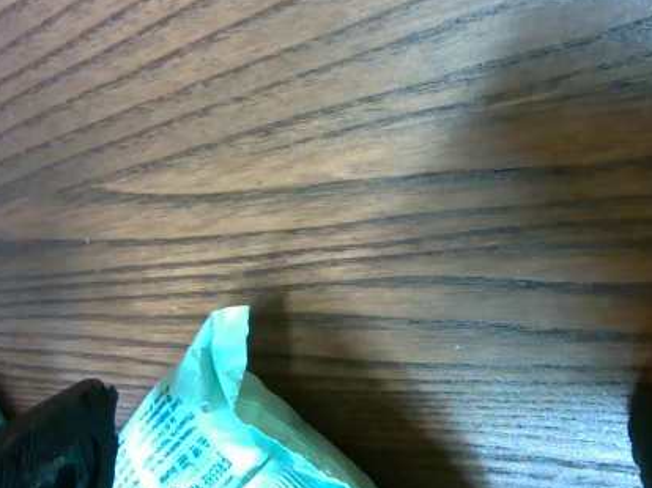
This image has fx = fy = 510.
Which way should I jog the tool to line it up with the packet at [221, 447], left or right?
left
